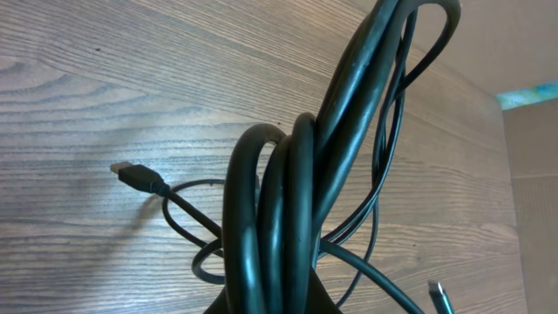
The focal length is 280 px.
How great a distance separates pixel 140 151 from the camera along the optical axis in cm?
26.2

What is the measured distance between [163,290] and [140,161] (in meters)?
0.120

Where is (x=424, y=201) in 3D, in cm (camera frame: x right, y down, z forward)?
(27.4, 8.3, 53.6)

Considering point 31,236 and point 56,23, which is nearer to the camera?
point 31,236

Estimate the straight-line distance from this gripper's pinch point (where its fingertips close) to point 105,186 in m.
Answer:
0.209

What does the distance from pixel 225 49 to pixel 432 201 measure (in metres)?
0.475

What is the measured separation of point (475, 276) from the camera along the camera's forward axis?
0.616 meters

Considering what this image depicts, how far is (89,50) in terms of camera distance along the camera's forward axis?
0.817ft

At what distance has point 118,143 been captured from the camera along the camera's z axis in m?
0.252

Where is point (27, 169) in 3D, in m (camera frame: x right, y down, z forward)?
(-0.193, 0.009, 0.214)

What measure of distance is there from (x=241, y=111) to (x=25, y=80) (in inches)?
7.47

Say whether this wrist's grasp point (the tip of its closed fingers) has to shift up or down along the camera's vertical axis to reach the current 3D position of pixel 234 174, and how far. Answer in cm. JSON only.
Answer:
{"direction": "up", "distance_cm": 2.9}

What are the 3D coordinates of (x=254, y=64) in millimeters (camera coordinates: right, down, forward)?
(-32, -115, 351)

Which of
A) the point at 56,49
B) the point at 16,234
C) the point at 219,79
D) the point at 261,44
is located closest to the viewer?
the point at 16,234

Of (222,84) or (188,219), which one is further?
(222,84)

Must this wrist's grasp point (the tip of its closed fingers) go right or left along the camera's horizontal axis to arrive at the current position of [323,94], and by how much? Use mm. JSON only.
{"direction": "right", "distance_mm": 64}

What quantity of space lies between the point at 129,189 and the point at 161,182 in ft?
0.092

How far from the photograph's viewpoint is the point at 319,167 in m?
0.077

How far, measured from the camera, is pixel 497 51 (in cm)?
61.9

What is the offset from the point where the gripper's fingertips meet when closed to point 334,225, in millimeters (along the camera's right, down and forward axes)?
(76, 60, 297)

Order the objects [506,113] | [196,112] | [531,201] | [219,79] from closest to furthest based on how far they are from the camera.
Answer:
[196,112]
[219,79]
[531,201]
[506,113]

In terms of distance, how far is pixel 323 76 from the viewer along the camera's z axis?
42.0 cm

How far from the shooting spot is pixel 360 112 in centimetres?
7.4

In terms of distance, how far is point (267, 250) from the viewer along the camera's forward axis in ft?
0.222

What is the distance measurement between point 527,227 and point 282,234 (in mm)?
1022

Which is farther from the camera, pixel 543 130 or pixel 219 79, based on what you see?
pixel 543 130

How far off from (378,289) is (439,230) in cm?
21.6
